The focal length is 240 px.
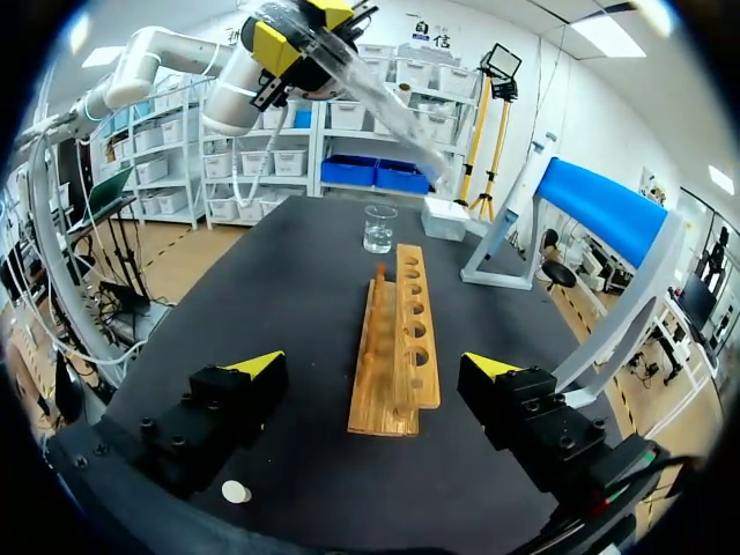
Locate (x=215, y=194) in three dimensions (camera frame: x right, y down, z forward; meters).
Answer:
(-1.674, -0.797, 2.085)

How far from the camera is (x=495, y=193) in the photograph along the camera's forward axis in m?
2.257

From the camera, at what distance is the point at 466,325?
1.132ft

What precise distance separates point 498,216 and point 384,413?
1.148ft

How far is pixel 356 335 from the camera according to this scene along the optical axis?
1.018 ft

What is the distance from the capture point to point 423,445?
0.191m

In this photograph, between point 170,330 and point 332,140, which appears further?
point 332,140

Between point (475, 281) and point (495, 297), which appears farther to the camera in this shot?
point (475, 281)

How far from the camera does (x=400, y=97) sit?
4.366ft

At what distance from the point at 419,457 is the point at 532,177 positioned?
37.9 centimetres

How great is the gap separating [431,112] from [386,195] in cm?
89.6

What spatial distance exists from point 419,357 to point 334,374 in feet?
0.341

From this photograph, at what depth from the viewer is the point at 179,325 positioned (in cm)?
26.5

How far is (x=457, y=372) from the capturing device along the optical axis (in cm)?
27.1

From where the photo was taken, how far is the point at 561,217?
214.8cm

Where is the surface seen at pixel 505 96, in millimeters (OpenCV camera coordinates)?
(1058, -1406, 1383)
